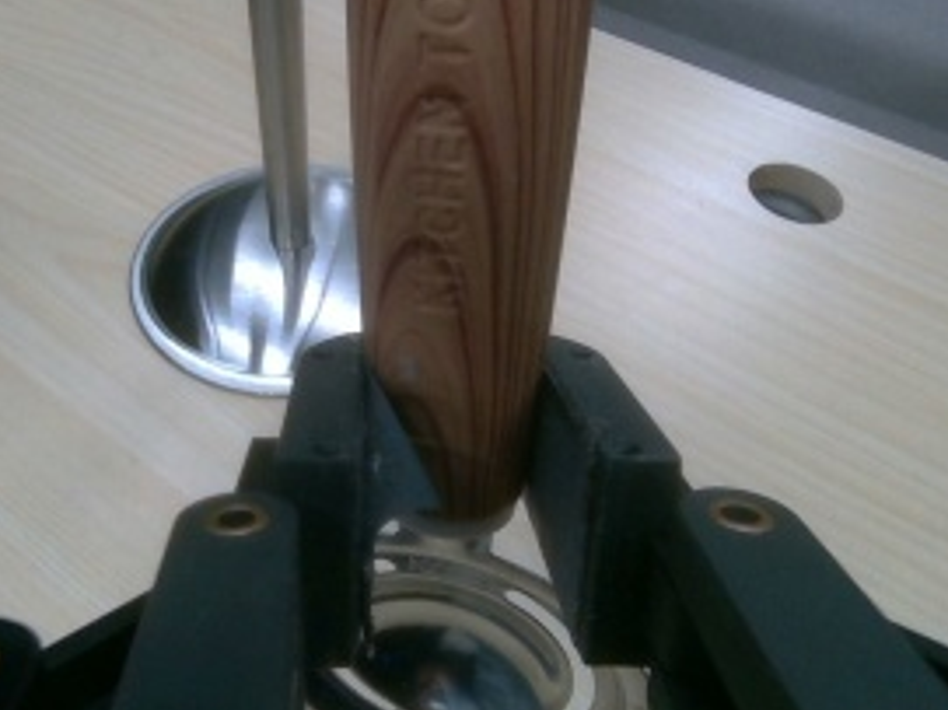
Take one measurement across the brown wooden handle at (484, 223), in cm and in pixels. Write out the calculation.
Real size ≈ 2.3 cm
Opposite edges: (358, 223), (564, 223)
Apparent size = 564 − 358 = 206 px
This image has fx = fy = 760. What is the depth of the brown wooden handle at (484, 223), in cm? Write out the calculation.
Distance = focal length × real size / apparent size = 760 × 2.3 / 206 = 8.5 cm
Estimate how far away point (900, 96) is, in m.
1.733
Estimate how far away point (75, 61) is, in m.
0.454
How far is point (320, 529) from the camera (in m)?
0.077
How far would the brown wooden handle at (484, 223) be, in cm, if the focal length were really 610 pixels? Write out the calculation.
Distance = focal length × real size / apparent size = 610 × 2.3 / 206 = 6.8 cm
